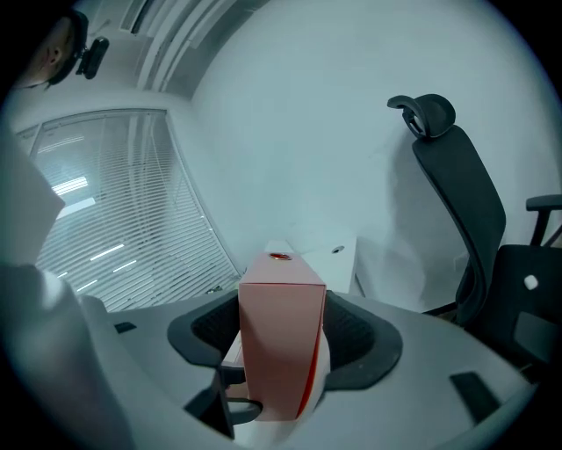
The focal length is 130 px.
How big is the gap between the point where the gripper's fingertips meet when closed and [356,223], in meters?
0.629

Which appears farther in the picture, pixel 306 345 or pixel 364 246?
pixel 364 246

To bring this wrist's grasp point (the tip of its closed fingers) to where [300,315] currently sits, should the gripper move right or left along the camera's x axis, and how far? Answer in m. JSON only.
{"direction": "right", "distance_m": 0.021}

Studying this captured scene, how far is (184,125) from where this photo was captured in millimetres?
818

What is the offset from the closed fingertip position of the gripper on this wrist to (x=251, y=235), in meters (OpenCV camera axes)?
(-0.214, 0.018, 0.818)

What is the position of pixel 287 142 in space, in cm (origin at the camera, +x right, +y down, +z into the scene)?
(2.6, -44.6, 65.3)

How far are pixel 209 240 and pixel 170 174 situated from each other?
1.674 feet

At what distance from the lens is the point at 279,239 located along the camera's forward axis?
2.917ft

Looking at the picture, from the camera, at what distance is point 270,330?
0.289 ft

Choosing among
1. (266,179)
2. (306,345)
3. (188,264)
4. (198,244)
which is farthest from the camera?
(266,179)

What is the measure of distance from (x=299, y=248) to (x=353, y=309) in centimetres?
77.3

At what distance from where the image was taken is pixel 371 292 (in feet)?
2.157

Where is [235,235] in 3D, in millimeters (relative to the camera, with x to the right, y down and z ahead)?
(-305, 65, 836)

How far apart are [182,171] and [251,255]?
2.452ft

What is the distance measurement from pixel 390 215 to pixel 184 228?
106.5 centimetres

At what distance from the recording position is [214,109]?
2.691 feet

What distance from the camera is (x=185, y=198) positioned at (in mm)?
720

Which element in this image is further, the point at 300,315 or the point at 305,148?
the point at 305,148

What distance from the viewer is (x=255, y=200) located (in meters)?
0.892

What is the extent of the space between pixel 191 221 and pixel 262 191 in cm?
47.4

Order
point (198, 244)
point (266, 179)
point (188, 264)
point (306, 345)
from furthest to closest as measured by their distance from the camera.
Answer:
1. point (266, 179)
2. point (198, 244)
3. point (188, 264)
4. point (306, 345)

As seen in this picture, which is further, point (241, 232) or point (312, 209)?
point (241, 232)

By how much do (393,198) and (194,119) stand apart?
1641mm

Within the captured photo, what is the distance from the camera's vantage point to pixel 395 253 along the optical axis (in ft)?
1.778

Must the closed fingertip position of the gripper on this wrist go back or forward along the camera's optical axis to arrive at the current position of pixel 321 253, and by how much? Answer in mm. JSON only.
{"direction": "forward", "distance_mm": 564}

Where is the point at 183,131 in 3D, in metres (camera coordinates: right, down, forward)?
(-0.801, -0.760, 0.796)

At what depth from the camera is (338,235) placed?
672 mm
